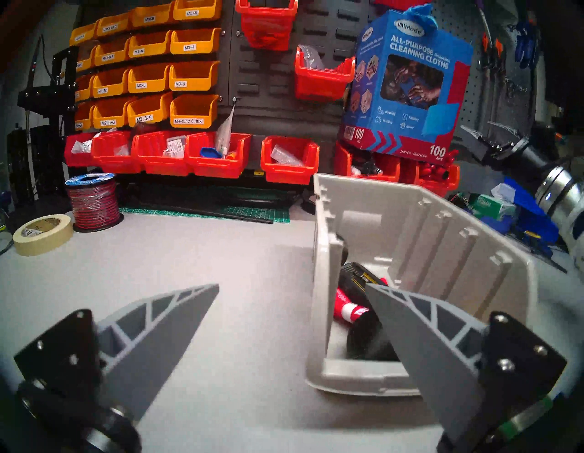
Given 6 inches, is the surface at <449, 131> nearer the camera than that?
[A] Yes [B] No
[B]
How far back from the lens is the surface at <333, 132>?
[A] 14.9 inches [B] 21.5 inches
[B]
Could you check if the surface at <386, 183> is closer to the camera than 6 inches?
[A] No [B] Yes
[A]
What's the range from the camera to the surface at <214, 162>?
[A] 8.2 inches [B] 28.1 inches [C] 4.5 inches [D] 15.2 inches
[D]
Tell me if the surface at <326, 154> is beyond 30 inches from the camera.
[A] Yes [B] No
[B]
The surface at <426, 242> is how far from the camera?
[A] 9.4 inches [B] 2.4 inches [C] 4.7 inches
[A]
